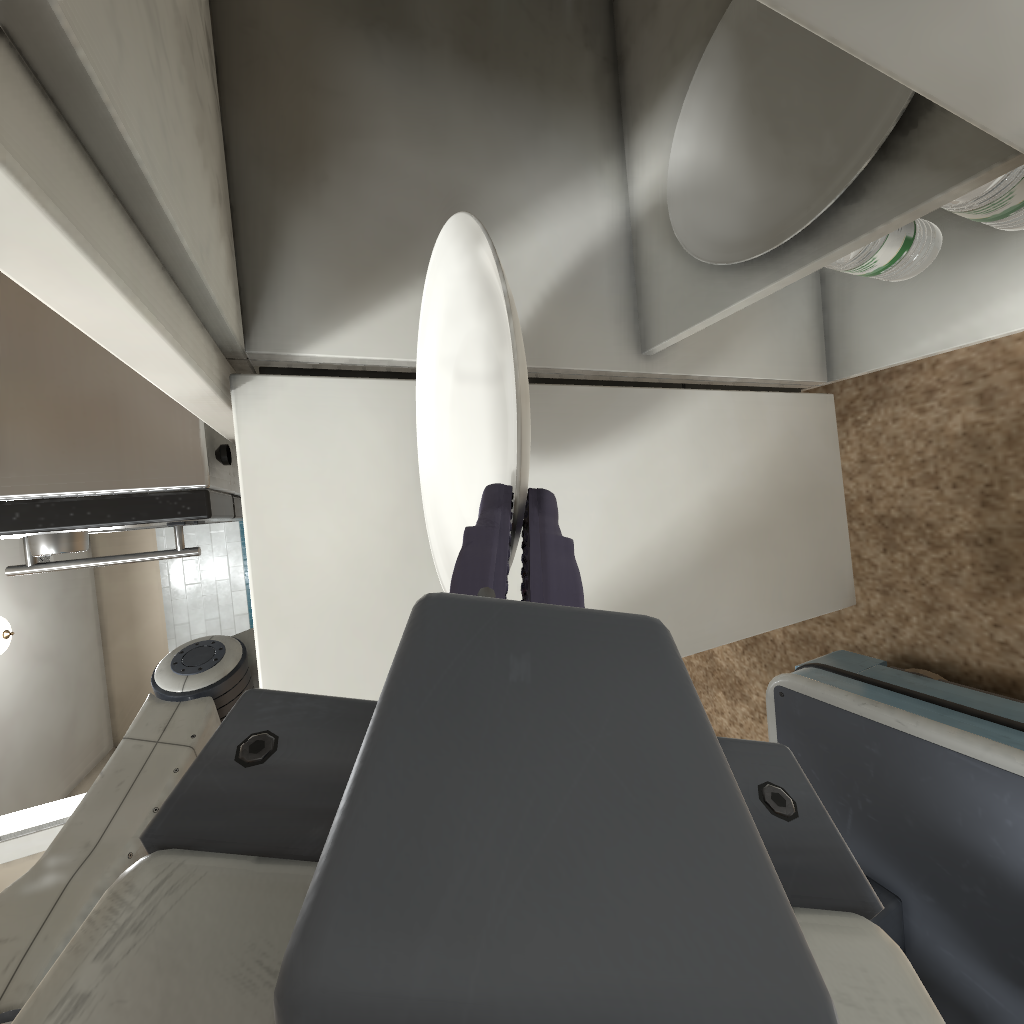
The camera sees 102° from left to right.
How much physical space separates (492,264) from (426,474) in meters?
0.178

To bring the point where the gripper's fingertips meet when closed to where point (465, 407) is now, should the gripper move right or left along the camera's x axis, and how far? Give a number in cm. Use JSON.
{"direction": "left", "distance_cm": 2.9}

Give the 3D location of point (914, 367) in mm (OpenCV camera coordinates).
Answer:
(575, -206, 593)

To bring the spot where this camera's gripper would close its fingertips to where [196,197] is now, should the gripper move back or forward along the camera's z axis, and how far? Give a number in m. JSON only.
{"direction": "forward", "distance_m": 0.050}

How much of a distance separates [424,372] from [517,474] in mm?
186

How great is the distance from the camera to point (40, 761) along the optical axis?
2374 millimetres

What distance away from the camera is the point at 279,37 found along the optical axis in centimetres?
32.9

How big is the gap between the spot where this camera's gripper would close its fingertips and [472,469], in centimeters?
7.5

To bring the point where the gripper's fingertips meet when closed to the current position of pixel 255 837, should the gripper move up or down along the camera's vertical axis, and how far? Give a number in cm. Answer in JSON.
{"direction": "down", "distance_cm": 3.8}

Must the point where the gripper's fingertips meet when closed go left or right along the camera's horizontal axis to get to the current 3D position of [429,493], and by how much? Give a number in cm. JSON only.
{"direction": "left", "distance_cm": 6.3}

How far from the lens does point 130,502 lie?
404mm

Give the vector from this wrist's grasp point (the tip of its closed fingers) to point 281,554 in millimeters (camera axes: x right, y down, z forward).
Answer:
(-180, 36, 151)

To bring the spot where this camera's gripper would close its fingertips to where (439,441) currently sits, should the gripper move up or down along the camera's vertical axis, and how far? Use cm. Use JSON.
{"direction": "up", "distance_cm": 4.7}

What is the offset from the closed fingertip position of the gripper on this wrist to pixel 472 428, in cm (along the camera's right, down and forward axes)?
(-2.4, -4.3, 6.1)

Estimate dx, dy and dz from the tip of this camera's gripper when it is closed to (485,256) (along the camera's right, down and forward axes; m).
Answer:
(-0.013, -0.098, -0.004)

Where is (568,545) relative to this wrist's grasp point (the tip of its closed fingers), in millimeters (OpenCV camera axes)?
(15, 13, -42)

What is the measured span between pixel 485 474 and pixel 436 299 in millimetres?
116

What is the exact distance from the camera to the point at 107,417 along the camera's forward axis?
1.302 ft

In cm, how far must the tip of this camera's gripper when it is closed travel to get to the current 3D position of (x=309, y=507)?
22.8

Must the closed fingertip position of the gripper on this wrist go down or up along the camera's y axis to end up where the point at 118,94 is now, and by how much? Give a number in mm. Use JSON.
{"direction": "up", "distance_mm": 131}
